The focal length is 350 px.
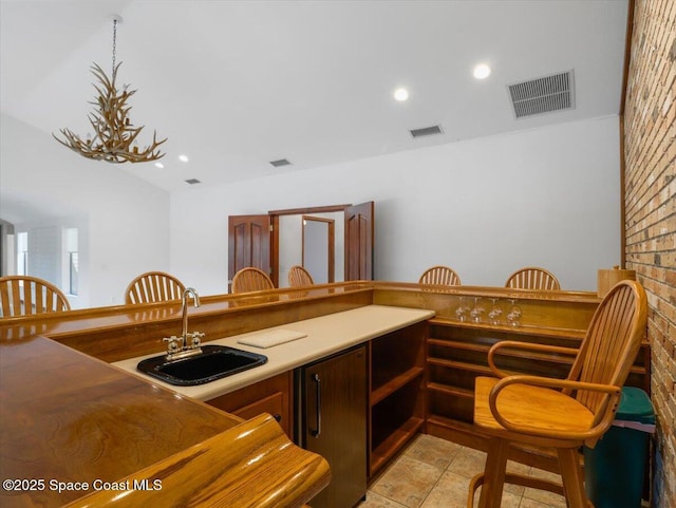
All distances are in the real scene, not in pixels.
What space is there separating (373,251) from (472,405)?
2.57m

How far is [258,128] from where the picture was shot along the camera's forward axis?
15.5 feet

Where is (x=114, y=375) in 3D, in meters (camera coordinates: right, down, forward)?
(-0.53, 0.29, 0.82)

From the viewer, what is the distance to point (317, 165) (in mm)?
5480

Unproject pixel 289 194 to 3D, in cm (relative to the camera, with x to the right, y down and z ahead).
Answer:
(-81, -100, 589)

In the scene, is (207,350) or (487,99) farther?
(487,99)

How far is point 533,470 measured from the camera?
6.88 feet

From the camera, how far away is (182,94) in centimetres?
432

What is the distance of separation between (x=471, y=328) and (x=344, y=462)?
4.09 feet

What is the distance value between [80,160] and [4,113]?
3.74ft

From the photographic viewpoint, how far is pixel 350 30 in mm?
3020

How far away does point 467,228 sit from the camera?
4266 millimetres

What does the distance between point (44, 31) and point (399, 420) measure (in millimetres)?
5154

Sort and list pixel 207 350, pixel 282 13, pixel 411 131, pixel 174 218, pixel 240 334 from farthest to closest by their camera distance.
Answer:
pixel 174 218 → pixel 411 131 → pixel 282 13 → pixel 240 334 → pixel 207 350

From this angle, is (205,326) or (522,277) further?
(522,277)

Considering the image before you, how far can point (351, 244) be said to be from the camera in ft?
16.5

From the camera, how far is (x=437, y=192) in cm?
448

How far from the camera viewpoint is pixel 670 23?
1.27m

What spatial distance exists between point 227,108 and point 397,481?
4331 millimetres

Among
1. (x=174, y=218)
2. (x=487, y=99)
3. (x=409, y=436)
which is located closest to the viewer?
(x=409, y=436)

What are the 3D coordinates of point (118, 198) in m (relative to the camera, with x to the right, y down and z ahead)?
(-4.37, -1.12, 6.95)

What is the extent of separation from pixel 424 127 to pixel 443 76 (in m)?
0.83
